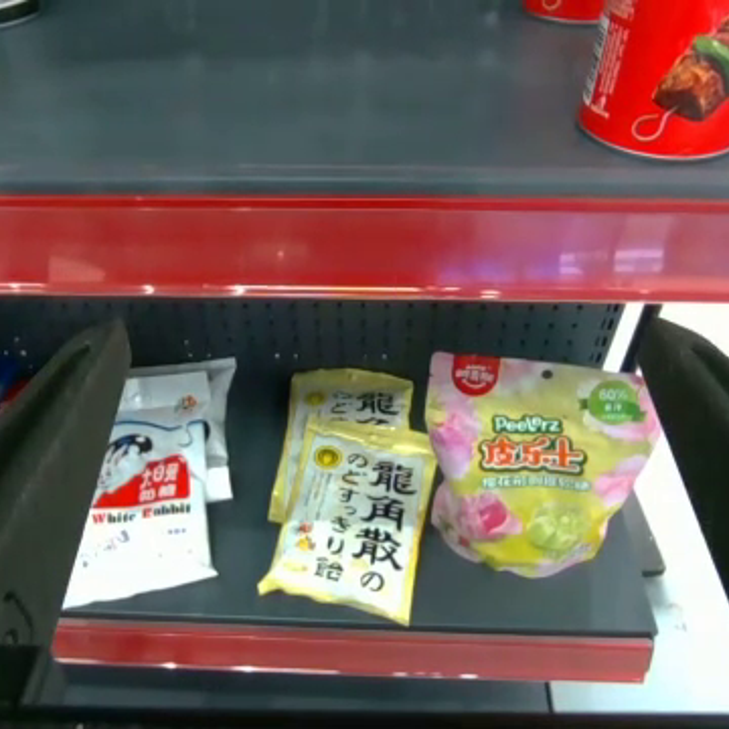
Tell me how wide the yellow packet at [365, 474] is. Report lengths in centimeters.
Something like 12.1 centimeters.

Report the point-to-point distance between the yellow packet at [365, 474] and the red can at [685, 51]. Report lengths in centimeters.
They're about 47.1 centimeters apart.

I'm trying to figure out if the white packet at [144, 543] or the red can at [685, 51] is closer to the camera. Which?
Closer: the red can

